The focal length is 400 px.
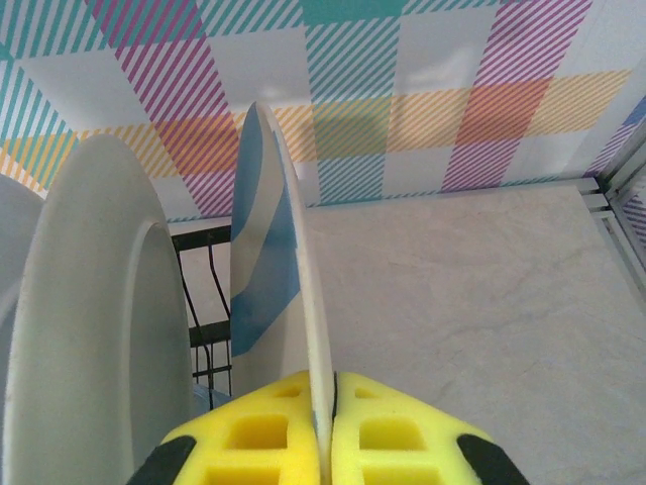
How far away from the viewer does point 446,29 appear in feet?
1.206

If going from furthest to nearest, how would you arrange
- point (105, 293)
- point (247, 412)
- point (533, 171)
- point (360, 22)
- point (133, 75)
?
point (533, 171)
point (133, 75)
point (360, 22)
point (105, 293)
point (247, 412)

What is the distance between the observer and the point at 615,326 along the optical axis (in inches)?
17.95

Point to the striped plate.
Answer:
(264, 263)

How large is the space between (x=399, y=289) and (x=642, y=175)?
1.219ft

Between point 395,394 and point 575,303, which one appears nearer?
point 395,394

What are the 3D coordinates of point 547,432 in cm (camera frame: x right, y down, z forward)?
(23.7, 19.5, 40.6)

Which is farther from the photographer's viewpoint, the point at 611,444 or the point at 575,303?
the point at 575,303

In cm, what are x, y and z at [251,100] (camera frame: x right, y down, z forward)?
(-7.0, -15.1, 41.6)

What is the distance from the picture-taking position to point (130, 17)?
0.332 metres

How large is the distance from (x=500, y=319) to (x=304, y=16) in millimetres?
387

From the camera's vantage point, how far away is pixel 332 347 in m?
0.461

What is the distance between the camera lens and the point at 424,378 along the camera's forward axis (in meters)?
0.439

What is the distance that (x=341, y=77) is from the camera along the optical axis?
0.402 meters

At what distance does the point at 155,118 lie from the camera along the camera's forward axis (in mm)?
424

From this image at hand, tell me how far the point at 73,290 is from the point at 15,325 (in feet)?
0.053

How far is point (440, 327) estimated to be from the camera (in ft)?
1.531

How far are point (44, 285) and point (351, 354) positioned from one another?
403 mm
